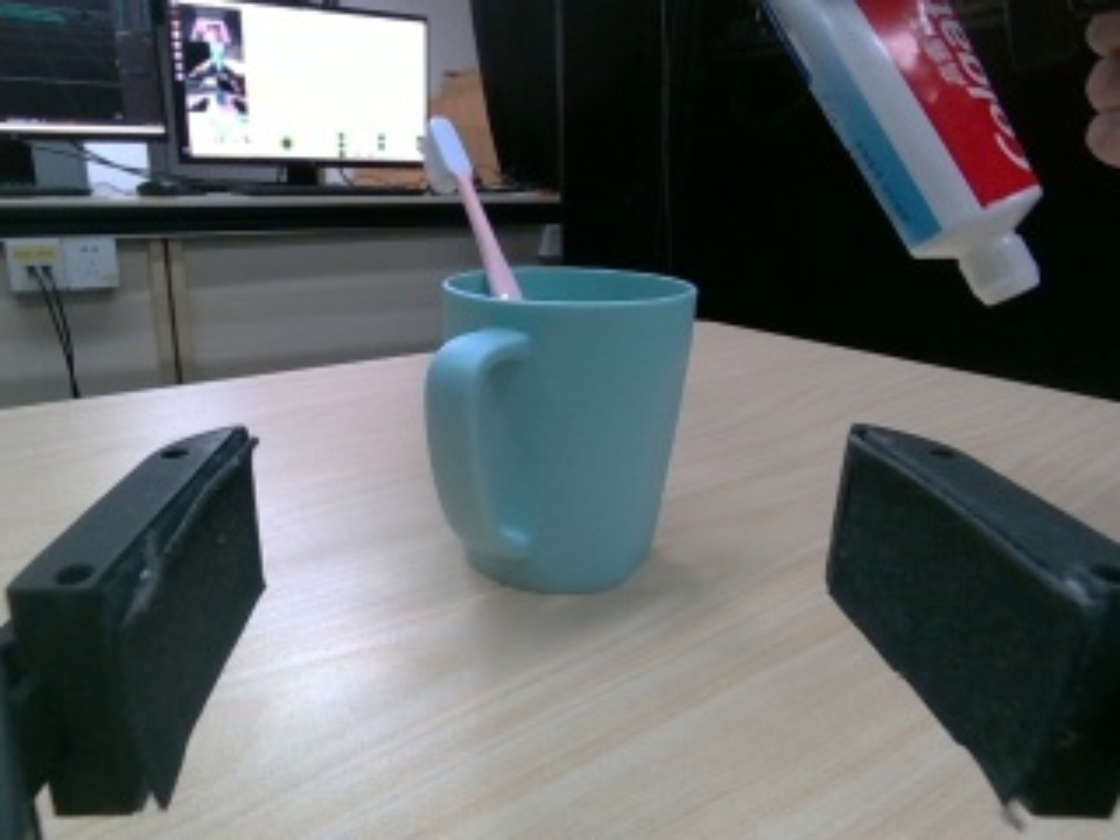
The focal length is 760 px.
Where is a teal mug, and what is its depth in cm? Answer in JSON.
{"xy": [554, 393], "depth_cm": 22.9}
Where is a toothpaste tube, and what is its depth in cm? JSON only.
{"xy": [887, 61], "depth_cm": 22.6}
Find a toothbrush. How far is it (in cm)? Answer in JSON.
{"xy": [446, 155], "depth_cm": 29.9}
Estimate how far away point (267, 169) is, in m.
1.786
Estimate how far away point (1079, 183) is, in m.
1.038
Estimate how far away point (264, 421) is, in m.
0.436
